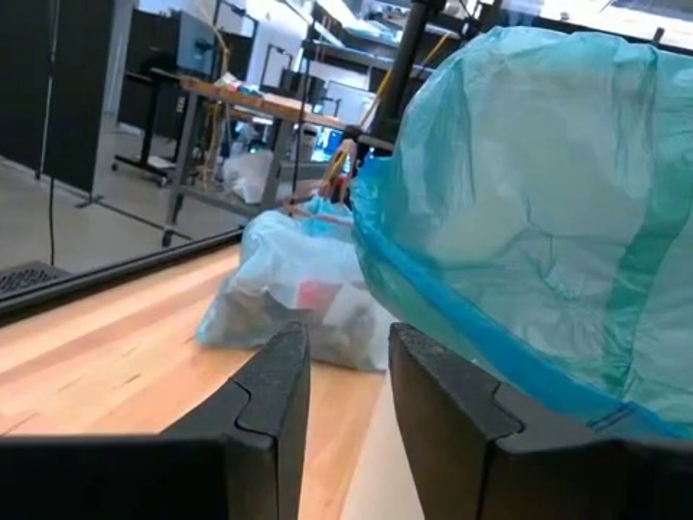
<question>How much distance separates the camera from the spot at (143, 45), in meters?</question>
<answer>The depth is 4.21 meters.</answer>
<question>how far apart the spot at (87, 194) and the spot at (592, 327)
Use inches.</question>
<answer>About 151 inches, straight-line.</answer>
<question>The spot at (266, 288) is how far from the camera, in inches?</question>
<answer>Depth: 18 inches.</answer>
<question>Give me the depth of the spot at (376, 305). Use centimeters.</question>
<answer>I'd estimate 51 centimeters.</answer>
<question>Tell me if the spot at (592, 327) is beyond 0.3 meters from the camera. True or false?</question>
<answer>false</answer>
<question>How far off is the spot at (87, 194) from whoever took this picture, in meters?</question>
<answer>Somewhere near 3.40 meters.</answer>
